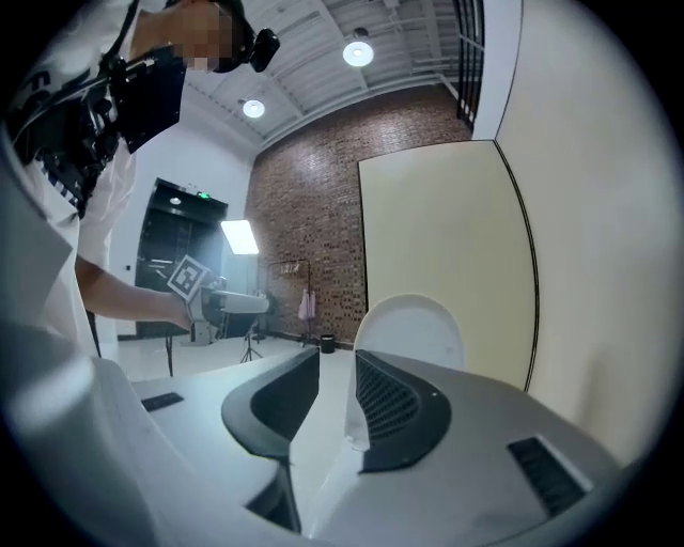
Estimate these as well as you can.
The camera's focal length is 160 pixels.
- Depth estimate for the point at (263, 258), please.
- Approx. 11.1 ft.
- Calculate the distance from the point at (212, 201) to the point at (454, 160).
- Approx. 15.0 ft.
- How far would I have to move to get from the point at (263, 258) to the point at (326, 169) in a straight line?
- Approx. 7.5 ft.
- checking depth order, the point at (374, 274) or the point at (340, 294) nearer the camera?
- The point at (374, 274).
